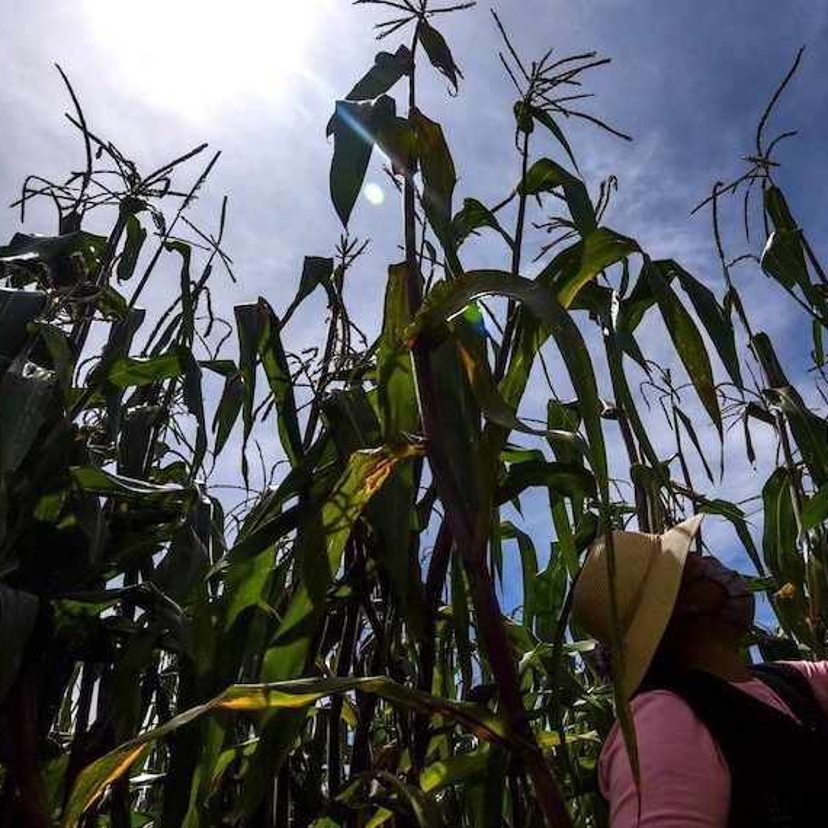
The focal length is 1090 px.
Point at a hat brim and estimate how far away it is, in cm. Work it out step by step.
Pixel: (655, 603)
Edges: (625, 695), (695, 516)
Span in pixels = sqrt((695 - 625)^2 + (695 - 516)^2) = 192 px
True span: about 34.9 cm
Distance = focal length * true span / span in pixels = 1090 * 34.9 / 192 = 198.1 cm
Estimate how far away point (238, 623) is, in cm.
184.6
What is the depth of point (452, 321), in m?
1.620
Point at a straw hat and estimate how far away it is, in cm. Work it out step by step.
Pixel: (634, 591)
Edges: (616, 682), (652, 535)
Span in pixels = sqrt((652 - 616)^2 + (682 - 535)^2) = 151 px
True span: about 27.4 cm
Distance = focal length * true span / span in pixels = 1090 * 27.4 / 151 = 197.8 cm
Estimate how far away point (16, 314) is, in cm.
202.6
